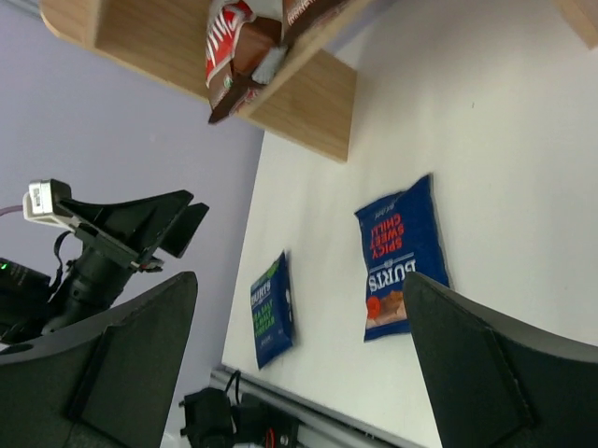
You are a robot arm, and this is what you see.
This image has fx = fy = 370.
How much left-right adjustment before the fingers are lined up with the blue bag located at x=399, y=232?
Right by 0.128 m.

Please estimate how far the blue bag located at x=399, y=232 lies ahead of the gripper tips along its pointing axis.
~0.219 m.

